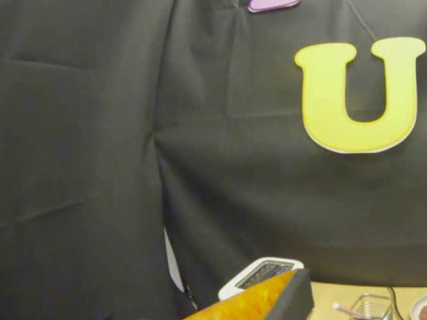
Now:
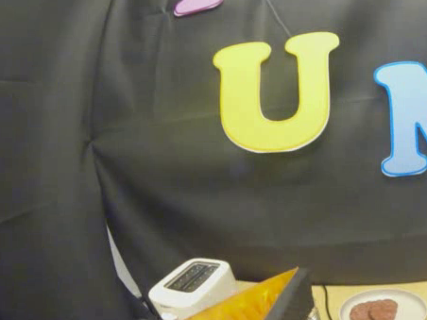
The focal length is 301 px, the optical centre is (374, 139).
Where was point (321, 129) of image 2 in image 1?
[407, 133]
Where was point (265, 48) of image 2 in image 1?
[351, 50]
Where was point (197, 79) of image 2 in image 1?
[275, 77]
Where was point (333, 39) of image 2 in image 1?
[420, 45]
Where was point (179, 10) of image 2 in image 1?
[253, 6]
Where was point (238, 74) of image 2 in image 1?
[322, 74]
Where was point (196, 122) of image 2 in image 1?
[273, 119]
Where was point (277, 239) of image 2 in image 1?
[350, 239]
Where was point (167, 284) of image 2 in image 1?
[238, 283]
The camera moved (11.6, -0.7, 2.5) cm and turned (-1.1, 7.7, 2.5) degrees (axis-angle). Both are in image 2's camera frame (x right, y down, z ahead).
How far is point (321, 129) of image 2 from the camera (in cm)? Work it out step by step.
Same point in image 1: (407, 133)
Lens distortion: small
Without the rotation = (407, 133) rotated by (1.1, -7.7, -2.5) degrees = (366, 127)
Disparity in x = 366 - 321 = 45 px
Pixels from centre = 366 - 374 = -8 px
Depth = (focal length * move right - pixels from centre * move ahead) / disparity = (301 * 11.6 - (-8) * 2.5) / 45 = (3491.6 - (-20)) / 45 = 3511.6 / 45 = 78.0 cm
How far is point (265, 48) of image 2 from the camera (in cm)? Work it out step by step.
Same point in image 1: (351, 50)
Lens distortion: too large to triangulate
Estimated depth ≈ 77.5 cm
